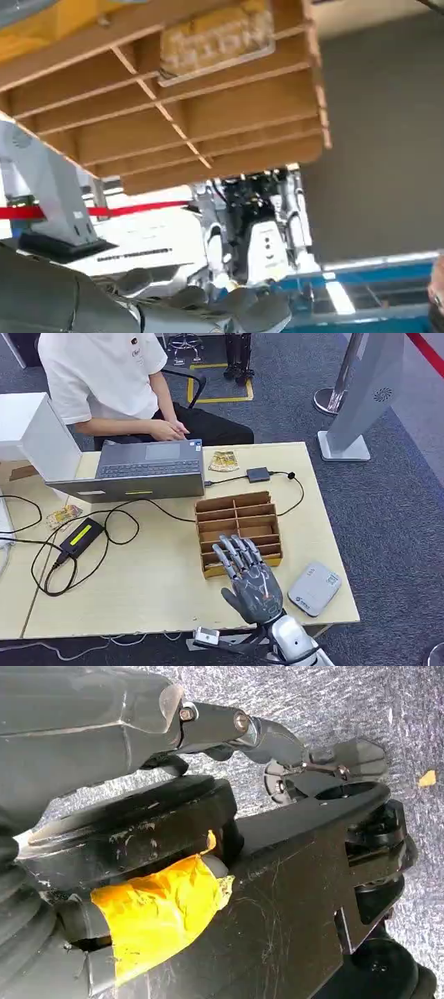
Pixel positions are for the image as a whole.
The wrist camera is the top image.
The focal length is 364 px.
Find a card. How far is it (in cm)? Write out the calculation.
Position in the image: (217, 39)
Opposite edges: (159, 57), (273, 21)
Size in the image = √((273 − 159)² + (57 − 21)²) = 120 px
Actual size ≈ 5.5 cm
Distance = focal length × actual size / size in the image = 364 × 5.5 / 120 = 16.7 cm
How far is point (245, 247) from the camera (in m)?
2.123
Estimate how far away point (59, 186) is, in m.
1.470
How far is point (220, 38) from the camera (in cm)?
16.3
